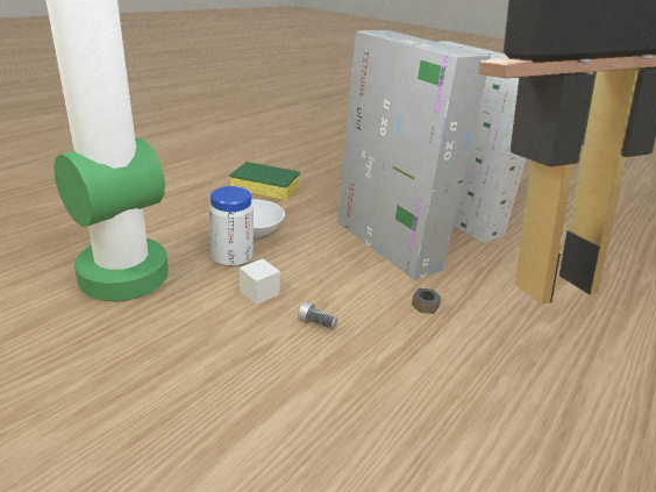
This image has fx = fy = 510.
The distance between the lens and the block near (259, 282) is 25.0 inches.
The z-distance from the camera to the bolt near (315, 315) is 24.2 inches.
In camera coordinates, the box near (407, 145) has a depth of 26.5 inches.
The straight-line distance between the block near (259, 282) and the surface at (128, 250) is 6.6 inches.
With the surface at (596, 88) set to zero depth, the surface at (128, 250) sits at 14.7 inches.
